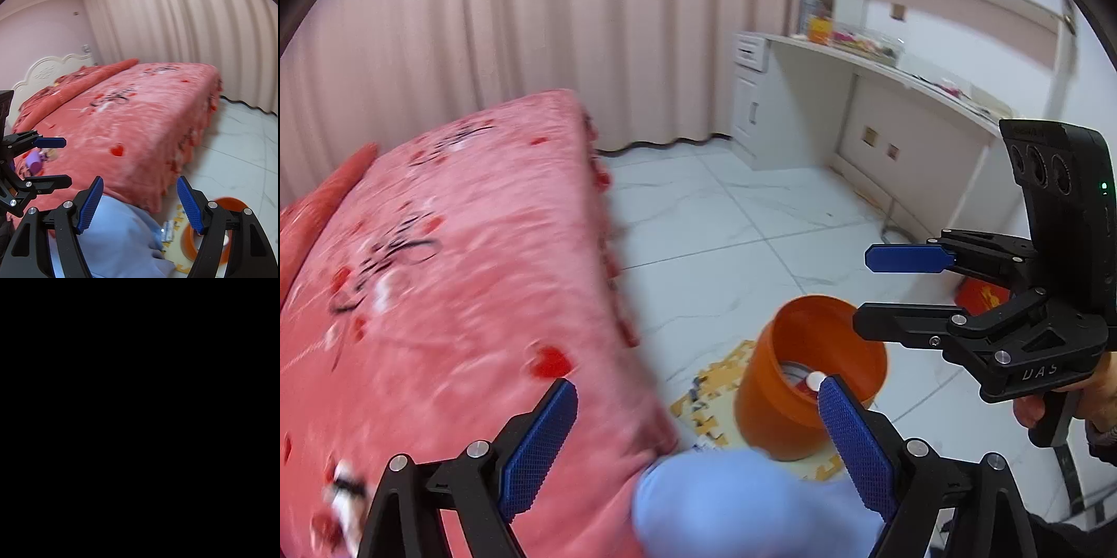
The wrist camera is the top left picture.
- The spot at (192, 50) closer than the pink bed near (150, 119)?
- No.
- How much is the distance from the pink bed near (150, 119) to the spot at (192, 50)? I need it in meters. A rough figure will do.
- Approximately 1.34m.
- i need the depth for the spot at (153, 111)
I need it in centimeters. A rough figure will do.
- Approximately 49cm.
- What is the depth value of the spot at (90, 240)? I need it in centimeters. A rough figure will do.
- Approximately 17cm.
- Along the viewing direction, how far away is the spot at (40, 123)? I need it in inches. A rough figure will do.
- Approximately 32in.
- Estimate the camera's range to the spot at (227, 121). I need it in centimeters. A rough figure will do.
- Approximately 111cm.
